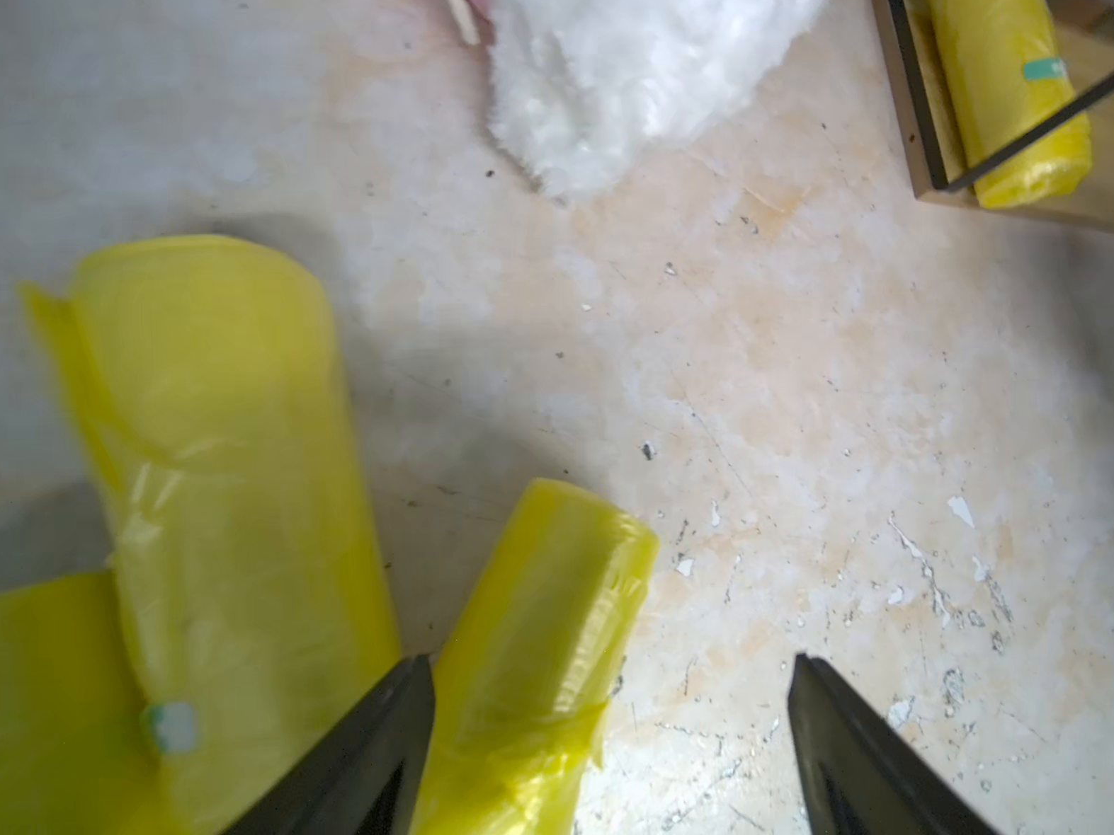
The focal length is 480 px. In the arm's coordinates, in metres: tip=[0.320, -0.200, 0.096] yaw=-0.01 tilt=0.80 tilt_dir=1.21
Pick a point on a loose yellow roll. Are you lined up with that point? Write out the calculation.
Loose yellow roll: pixel (537, 618)
Spot straight below the gripper: (575, 650)
Error right in the picture ≈ -0.010 m
Error up in the picture ≈ 0.008 m
Picture right, in the arm's axes = (cos(yaw), sin(yaw)) = (cos(-0.01), sin(-0.01)) = (1.000, -0.010)
Picture up, in the arm's axes = (-sin(yaw), cos(yaw)) = (0.010, 1.000)
Move = error right × picture right + error up × picture up = -0.010 × (1.000, -0.010) + 0.008 × (0.010, 1.000) = (-0.010, 0.008) m
New position = tip + move = (0.320, -0.200) + (-0.010, 0.008) = (0.310, -0.192) m
Length of the move = √((-0.010)² + 0.008²) = 0.013 m
Lined up (within 0.02 m)? 0.013 < 0.02, so yes
